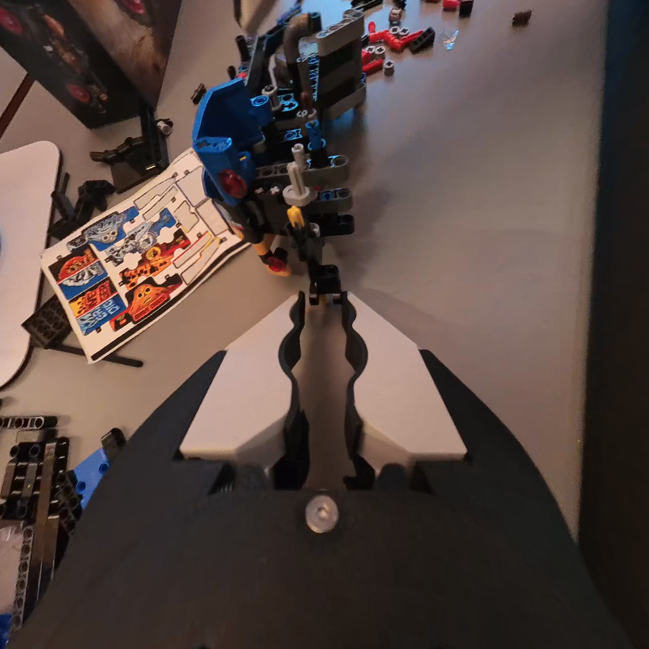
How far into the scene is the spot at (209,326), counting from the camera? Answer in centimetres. about 17.4 centimetres
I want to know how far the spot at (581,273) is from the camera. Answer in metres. about 0.139 metres
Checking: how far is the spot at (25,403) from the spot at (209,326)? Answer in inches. about 5.5 inches
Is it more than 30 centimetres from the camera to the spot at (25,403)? no
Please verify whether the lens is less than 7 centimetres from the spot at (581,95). no
